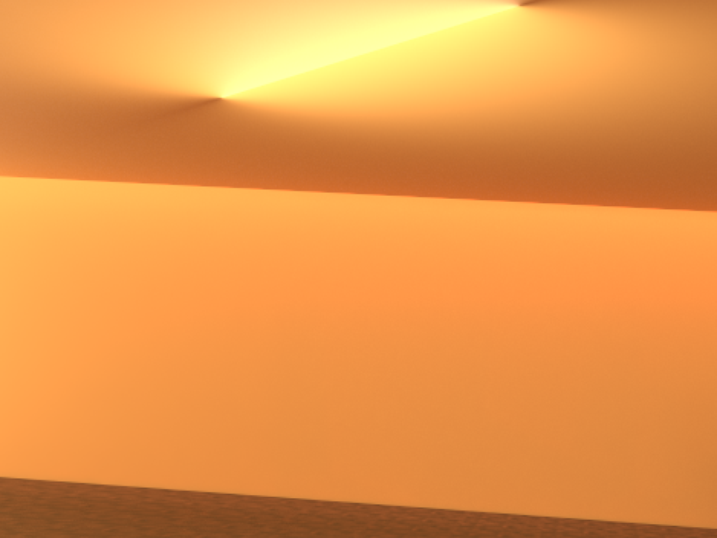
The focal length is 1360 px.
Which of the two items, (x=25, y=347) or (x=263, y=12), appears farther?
(x=25, y=347)

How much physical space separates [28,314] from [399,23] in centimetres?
495

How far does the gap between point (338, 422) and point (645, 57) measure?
4269 mm

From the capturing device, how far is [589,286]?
759 cm

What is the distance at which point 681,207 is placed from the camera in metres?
7.01

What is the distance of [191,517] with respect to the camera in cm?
658

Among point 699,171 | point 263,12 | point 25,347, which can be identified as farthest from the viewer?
point 25,347

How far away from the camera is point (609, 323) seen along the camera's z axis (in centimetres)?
755

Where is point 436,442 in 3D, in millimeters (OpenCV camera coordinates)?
(444, 988, 7662)

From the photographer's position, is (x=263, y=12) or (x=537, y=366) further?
(x=537, y=366)

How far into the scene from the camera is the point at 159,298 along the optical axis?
7994 millimetres

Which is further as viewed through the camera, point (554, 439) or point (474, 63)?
point (554, 439)

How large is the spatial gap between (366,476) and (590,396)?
1.36 m

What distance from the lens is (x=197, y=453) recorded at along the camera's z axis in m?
7.89

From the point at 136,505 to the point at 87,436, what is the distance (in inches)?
44.8

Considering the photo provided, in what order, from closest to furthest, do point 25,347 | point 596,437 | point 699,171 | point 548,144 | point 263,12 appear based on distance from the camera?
point 263,12
point 548,144
point 699,171
point 596,437
point 25,347

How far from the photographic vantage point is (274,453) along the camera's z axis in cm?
781

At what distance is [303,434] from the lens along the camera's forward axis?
7.79 meters

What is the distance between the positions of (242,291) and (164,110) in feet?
8.88

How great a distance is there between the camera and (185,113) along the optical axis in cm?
534

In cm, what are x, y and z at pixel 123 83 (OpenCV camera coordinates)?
(-81, -64, 483)

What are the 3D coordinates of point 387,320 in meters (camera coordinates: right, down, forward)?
(0.17, 0.29, 7.76)

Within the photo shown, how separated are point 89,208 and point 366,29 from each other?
4595 mm
